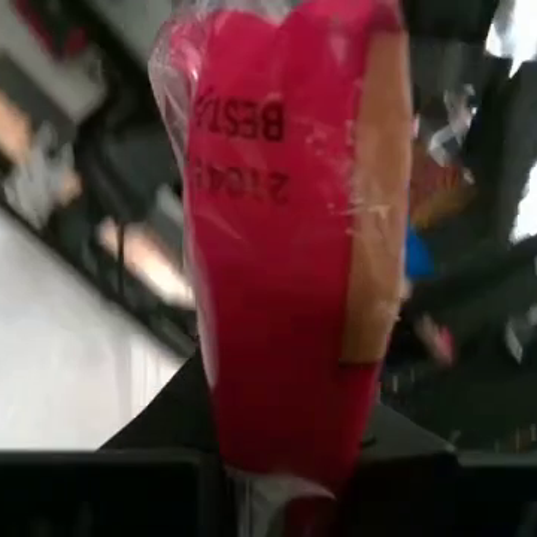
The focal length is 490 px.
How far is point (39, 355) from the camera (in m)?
0.455
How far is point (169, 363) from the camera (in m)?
0.636
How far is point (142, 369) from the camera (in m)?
0.581
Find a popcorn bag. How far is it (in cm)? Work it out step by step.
Location: (279, 75)
Opposite edges: (190, 270), (401, 258)
Span in pixels = sqrt((401 - 190)**2 + (270 - 258)**2) = 211 px
Real span ~ 2.5 cm
Distance = focal length * real span / span in pixels = 490 * 2.5 / 211 = 5.8 cm
